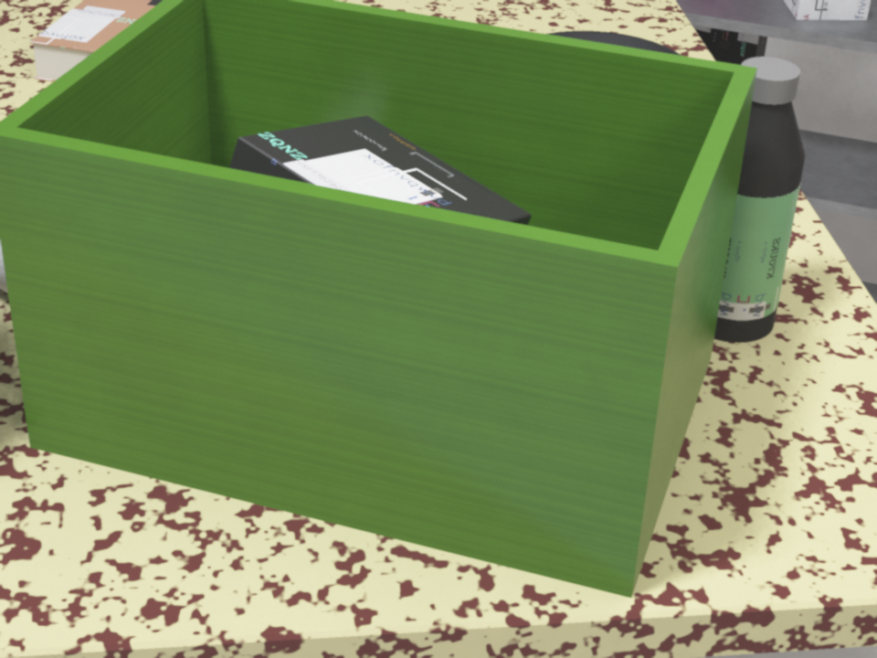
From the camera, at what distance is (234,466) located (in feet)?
2.322

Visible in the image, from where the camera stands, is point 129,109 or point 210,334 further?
point 129,109

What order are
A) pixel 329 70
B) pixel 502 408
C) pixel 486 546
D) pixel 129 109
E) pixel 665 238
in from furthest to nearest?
1. pixel 329 70
2. pixel 129 109
3. pixel 486 546
4. pixel 502 408
5. pixel 665 238

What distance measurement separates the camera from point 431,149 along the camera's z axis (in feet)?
2.652

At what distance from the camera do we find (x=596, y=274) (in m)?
0.591

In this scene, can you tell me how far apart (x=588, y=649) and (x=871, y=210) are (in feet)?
4.234

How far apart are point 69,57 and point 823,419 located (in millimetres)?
598

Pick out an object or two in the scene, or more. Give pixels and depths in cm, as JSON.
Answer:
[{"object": "bottle", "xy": [763, 206], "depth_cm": 79.7}]

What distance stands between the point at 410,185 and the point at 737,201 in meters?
0.184

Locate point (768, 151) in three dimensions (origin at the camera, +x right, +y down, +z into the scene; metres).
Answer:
(0.169, -0.091, 0.784)

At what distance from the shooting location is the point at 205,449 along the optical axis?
27.88 inches

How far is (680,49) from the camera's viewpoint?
1185mm

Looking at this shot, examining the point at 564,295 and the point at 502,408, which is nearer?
the point at 564,295

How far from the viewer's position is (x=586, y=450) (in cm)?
63.7

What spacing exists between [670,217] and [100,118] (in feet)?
0.948

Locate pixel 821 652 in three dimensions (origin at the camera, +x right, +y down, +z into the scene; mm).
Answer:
(456, 385, 1815)

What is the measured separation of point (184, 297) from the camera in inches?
26.15

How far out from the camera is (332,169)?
71.1 centimetres
